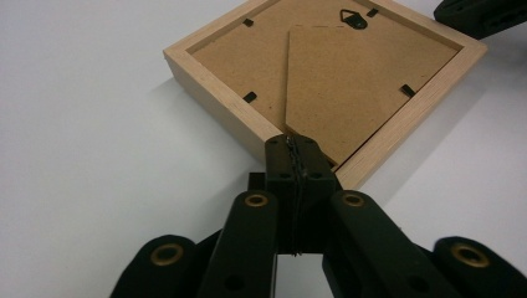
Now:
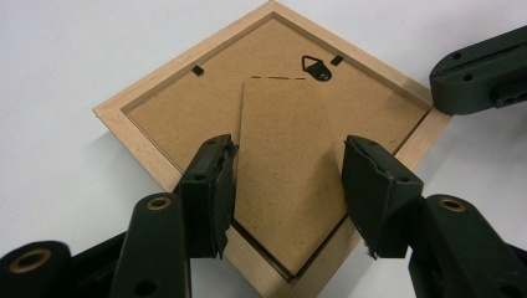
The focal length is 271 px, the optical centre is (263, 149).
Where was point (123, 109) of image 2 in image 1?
[188, 50]
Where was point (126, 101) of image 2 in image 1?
[190, 44]
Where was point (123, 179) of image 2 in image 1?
[183, 115]
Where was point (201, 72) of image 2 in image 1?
[251, 24]
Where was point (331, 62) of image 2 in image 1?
[367, 14]
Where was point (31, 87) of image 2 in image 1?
[104, 46]
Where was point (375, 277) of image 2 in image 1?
[406, 195]
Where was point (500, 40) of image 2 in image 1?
moved
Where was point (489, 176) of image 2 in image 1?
[519, 119]
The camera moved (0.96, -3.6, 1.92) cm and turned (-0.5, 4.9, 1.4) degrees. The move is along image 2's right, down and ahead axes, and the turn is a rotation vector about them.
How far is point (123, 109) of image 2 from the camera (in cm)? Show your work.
In image 1: (188, 50)
Lens distortion: small
Without the rotation = (188, 50) rotated by (0.5, -4.9, -1.4) degrees = (160, 47)
Disparity in y = 47 - 109 = -62 px
Pixels from centre = 47 - 149 = -102 px
Depth = (focal length * move down - pixels from centre * move ahead) / disparity = (271 * (-3.6) - (-102) * 1.92) / (-62) = (-975.6 - (-195.84)) / (-62) = -779.76 / (-62) = 12.6 cm
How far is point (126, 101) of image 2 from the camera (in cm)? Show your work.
In image 1: (190, 44)
Lens distortion: small
Without the rotation = (190, 44) rotated by (0.5, -4.9, -1.4) degrees = (162, 40)
Disparity in y = 40 - 101 = -61 px
Pixels from centre = 40 - 149 = -109 px
Depth = (focal length * move down - pixels from centre * move ahead) / disparity = (271 * (-3.6) - (-109) * 1.92) / (-61) = (-975.6 - (-209.28)) / (-61) = -766.32 / (-61) = 12.6 cm
